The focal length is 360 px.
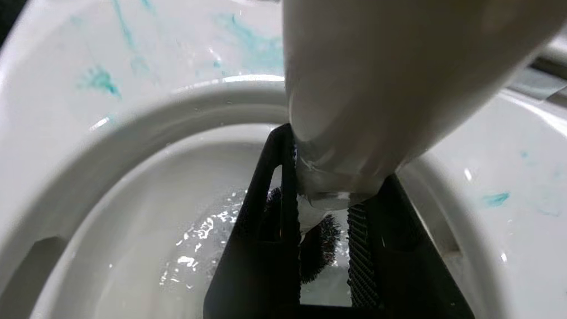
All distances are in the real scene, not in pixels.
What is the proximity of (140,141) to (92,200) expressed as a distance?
5.7 centimetres

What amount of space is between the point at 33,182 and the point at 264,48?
0.140m

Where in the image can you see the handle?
[401,48]

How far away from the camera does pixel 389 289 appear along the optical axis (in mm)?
72

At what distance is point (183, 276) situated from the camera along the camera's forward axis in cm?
32.2

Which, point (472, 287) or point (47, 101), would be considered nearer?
point (47, 101)

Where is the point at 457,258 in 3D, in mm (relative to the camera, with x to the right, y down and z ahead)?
(112, 64, 229)

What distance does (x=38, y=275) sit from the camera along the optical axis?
224 mm

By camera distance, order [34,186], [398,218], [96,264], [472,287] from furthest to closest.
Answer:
[96,264]
[472,287]
[34,186]
[398,218]

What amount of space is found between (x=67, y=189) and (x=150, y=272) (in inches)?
4.84

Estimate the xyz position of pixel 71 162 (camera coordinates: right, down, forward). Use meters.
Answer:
(-0.112, 0.001, 0.189)

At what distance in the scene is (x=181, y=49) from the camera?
20.1 centimetres

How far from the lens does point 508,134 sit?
0.201 m

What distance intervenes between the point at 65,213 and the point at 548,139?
289 millimetres

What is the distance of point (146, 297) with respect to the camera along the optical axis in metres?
0.295

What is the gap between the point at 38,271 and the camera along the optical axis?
0.223 metres

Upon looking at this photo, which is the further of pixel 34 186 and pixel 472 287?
pixel 472 287

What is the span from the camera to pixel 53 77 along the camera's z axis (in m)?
0.194
